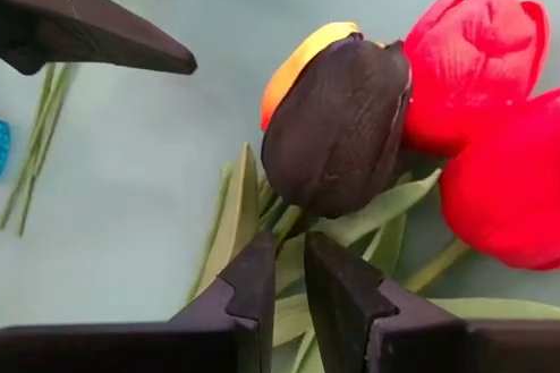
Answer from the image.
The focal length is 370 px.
the dark tulip width estimate:
3.2 centimetres
nearer to lens (the leaf @ (346, 228) / the dark tulip):
the dark tulip
